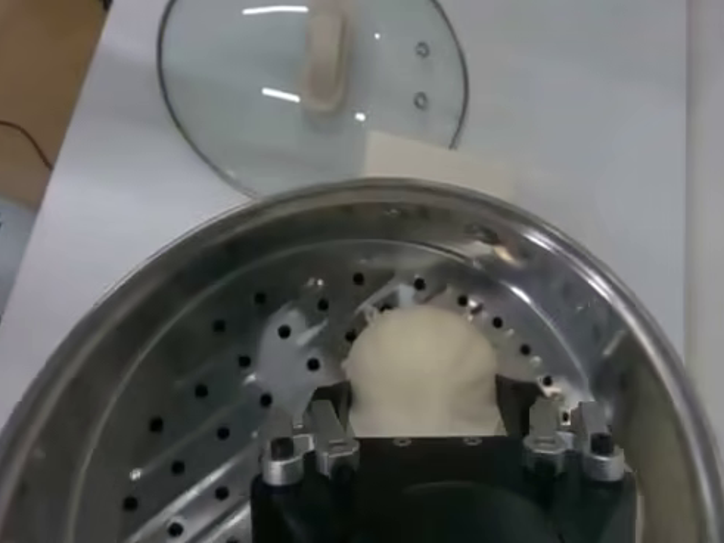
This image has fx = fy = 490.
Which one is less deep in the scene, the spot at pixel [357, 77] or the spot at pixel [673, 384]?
the spot at pixel [673, 384]

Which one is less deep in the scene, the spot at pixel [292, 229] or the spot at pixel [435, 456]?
the spot at pixel [435, 456]

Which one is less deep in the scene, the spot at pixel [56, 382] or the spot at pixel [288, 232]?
the spot at pixel [56, 382]

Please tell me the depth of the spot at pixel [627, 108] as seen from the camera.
around 50.4 cm

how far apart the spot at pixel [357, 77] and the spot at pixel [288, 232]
around 27.5 cm

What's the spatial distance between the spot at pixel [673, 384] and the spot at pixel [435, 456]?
around 14.7 cm

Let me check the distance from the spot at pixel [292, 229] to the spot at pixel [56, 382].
around 12.0 cm

